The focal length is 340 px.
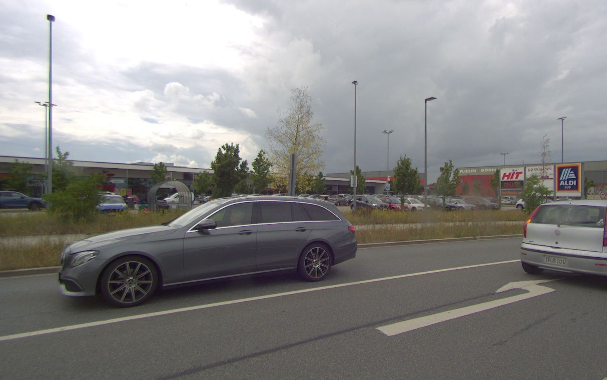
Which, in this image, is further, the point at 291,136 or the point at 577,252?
the point at 291,136

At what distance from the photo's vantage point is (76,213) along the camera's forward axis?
13.1 m

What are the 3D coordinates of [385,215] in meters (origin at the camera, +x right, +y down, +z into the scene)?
(4.91, 1.45, 20.18)

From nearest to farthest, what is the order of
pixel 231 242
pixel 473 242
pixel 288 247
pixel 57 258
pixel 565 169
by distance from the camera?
pixel 231 242 < pixel 288 247 < pixel 57 258 < pixel 473 242 < pixel 565 169

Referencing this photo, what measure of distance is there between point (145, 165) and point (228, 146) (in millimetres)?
43158

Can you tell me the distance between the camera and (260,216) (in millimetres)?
6085

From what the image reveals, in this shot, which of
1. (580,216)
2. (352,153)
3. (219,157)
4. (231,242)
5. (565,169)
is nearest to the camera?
(231,242)

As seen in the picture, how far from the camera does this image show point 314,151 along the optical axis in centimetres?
1817

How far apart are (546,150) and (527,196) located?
516cm

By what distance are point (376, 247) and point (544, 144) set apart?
83.8 ft

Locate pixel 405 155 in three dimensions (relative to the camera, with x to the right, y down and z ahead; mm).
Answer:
(8861, -2872, 29295)

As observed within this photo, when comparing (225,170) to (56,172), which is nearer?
(225,170)

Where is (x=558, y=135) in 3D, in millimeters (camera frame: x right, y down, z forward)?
(29726, -6116, 38622)

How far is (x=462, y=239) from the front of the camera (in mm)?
12312

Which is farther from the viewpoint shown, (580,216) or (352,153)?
(352,153)

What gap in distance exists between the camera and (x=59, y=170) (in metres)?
30.3

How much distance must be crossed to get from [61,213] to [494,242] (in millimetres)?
15776

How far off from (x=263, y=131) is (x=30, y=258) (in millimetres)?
11926

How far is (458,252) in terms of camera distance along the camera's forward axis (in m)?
9.15

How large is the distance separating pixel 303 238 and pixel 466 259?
15.1 ft

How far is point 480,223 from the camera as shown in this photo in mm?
17373

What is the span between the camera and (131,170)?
62.4 m

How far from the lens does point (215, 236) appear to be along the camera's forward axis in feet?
16.9
